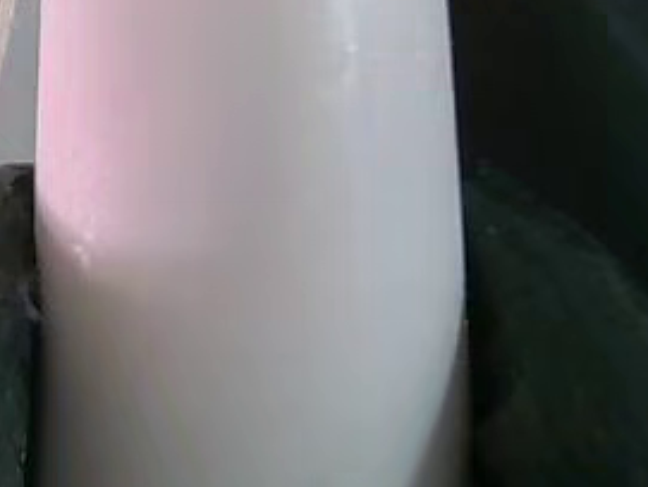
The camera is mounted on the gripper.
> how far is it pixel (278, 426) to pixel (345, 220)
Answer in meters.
Close to 0.015 metres.
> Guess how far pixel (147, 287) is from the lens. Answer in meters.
Close to 0.069 metres.
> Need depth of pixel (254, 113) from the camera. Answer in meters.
0.070 metres or so.
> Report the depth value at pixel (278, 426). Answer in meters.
Roughly 0.067 metres.
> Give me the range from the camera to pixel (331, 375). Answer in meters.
Approximately 0.068 metres.
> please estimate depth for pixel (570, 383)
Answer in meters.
Depth: 0.067 metres.
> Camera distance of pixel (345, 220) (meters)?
0.070 metres or so.
